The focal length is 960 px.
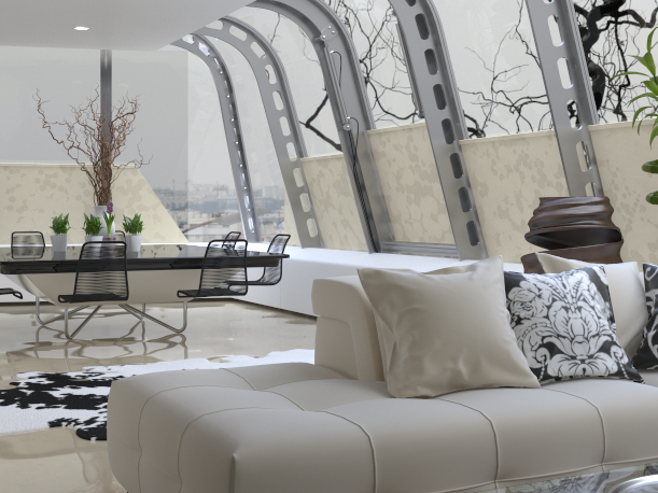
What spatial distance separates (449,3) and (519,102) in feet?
3.38

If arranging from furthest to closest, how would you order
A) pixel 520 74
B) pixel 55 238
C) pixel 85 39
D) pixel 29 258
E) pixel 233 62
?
pixel 233 62, pixel 85 39, pixel 55 238, pixel 29 258, pixel 520 74

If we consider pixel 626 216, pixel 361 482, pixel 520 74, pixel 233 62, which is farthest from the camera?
pixel 233 62

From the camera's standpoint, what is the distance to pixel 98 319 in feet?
33.3

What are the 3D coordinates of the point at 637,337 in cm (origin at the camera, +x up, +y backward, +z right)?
(-38, -403, 130)

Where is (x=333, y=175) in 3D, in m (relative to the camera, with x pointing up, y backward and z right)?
(0.75, -10.11, 0.05)

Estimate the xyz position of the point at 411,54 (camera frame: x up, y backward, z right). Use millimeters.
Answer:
(1570, -7743, 678)

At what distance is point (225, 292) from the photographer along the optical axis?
8.12 meters

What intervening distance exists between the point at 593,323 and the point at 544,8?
10.9 ft

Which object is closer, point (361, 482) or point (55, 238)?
point (361, 482)

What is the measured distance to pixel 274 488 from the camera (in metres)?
2.75

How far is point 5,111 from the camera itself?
11.5 metres

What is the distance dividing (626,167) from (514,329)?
3.04 m

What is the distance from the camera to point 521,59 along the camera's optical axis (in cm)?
705

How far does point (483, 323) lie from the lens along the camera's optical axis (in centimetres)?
355

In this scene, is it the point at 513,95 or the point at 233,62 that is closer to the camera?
the point at 513,95

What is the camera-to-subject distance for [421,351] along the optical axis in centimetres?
349

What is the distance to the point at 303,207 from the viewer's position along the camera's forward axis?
36.1 ft

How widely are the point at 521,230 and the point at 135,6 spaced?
149 inches

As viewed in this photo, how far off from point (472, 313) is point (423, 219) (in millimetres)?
5282

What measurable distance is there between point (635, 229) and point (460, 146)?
194 centimetres

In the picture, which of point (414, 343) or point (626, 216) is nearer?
point (414, 343)

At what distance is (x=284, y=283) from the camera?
1058cm
